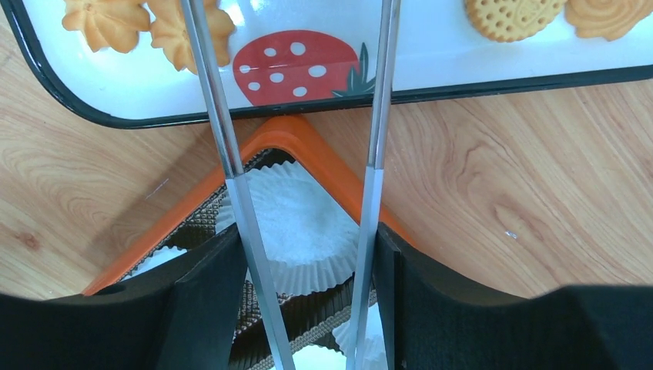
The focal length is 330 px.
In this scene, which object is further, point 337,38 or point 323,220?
point 323,220

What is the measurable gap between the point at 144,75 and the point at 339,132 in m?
0.111

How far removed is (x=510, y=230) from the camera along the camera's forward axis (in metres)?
0.223

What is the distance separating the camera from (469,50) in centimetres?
17.3

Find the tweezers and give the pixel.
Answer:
(375, 154)

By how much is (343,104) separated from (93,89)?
134 mm

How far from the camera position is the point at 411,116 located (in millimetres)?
192

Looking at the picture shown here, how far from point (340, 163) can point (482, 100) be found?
89 millimetres

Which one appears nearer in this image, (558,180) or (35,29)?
(35,29)

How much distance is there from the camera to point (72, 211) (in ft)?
0.714

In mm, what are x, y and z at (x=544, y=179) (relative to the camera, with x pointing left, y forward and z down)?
(-139, 208, -2)

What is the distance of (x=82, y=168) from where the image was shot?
0.205m

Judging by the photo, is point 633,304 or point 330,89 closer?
point 633,304

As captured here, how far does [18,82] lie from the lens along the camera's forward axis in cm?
18.5

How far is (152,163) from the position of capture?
204 millimetres

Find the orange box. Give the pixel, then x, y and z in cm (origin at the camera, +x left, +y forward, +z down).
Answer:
(289, 131), at (1.6, 15.2, -2.4)

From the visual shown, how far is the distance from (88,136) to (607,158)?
317 mm

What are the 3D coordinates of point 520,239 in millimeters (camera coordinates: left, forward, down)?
(-135, 226, 39)

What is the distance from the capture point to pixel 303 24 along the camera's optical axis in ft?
0.559
